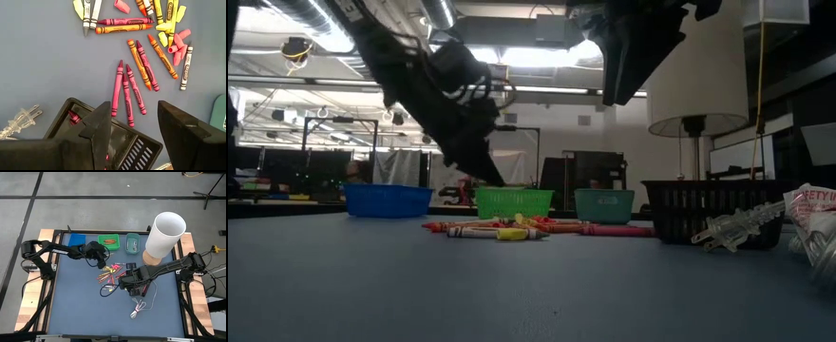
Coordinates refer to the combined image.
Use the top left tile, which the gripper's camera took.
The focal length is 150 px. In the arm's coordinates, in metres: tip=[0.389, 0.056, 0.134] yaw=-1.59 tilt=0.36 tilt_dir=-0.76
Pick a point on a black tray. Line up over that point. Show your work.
Black tray: pixel (77, 125)
Where the gripper would land: (104, 88)
Error right in the picture ~ -0.038 m
Error up in the picture ~ 0.003 m
Picture right, in the arm's axes = (cos(yaw), sin(yaw)) = (cos(-1.59), sin(-1.59)) = (-0.019, -1.000)
Picture up, in the arm's axes = (-sin(yaw), cos(yaw)) = (1.000, -0.019)
Move = error right * picture right + error up * picture up = -0.038 * (-0.019, -1.000) + 0.003 * (1.000, -0.019) = (0.004, 0.038) m
Target = tip + move = (0.389, 0.056) + (0.004, 0.038) = (0.393, 0.094) m
Length of the move = sqrt(0.004**2 + 0.038**2) = 0.038 m
Already lined up (within 0.02 m)? 0.038 >= 0.02, so no
